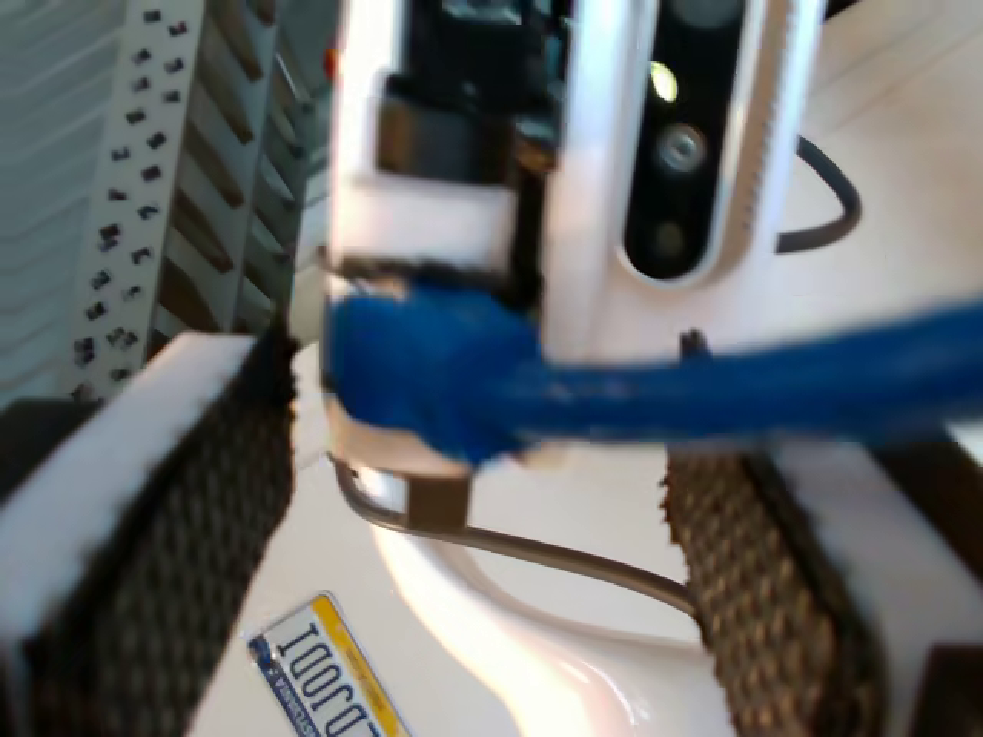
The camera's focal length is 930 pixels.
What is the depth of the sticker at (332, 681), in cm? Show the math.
Real span ≈ 13.3 cm
Endpoints: (284, 709), (367, 662)
Span in the image = √((367 − 284)² + (709 − 662)²) = 95 px
Distance = focal length × real span ÷ span in the image = 930 × 13.3 ÷ 95 = 130.2 cm
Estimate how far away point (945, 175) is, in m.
1.512
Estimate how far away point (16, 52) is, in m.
3.327
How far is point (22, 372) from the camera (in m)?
3.359
